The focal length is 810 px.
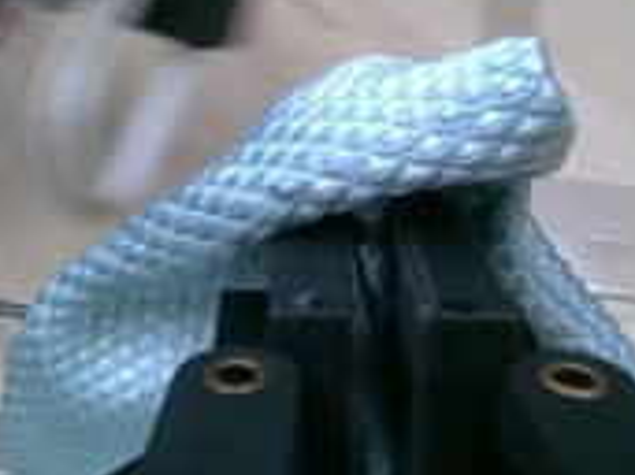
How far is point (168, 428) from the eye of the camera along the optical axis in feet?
0.206

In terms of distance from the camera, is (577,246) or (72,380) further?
(577,246)

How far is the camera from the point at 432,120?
0.089 m

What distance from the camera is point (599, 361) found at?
7.1 centimetres

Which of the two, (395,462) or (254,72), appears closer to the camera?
(395,462)

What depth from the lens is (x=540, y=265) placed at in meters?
0.103

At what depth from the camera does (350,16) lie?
14.05 inches

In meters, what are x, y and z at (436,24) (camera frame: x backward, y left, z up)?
(-0.350, -0.052, 0.093)

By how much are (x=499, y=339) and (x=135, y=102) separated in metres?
0.285

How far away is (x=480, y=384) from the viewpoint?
7.4cm

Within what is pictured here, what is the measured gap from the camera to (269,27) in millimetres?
357

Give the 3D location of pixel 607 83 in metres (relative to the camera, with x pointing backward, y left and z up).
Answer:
(-0.320, -0.114, 0.061)

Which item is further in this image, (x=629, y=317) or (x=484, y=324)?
(x=629, y=317)

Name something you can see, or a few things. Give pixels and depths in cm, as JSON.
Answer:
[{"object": "cloth", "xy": [328, 165], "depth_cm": 8.9}]

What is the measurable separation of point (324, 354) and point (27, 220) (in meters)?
0.250

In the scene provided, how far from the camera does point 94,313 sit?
4.27 inches

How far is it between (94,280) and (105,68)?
262mm
